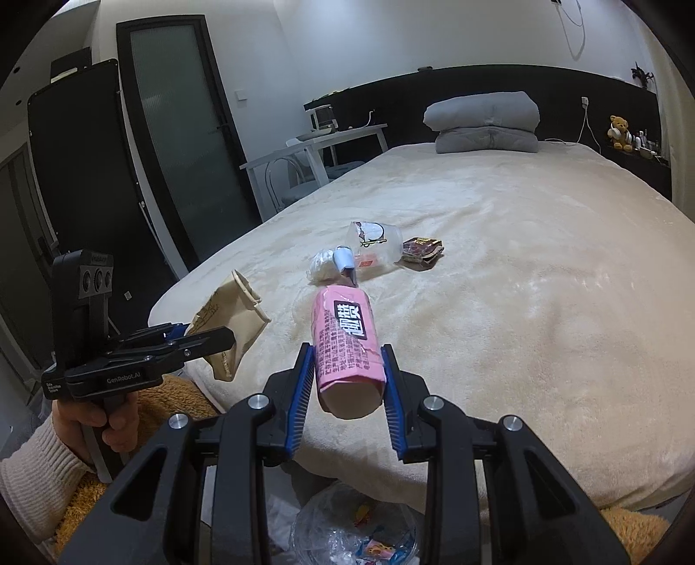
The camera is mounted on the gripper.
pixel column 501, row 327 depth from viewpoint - 24.2 centimeters
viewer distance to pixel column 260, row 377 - 31.1 centimeters
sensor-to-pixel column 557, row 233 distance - 34.3 centimeters
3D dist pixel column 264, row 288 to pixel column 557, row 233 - 51.3 centimeters
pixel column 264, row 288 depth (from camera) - 42.5 centimeters
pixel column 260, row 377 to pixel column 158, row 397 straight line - 15.3 centimeters
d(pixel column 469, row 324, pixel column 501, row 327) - 3.7 centimeters
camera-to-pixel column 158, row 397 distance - 27.3 centimeters
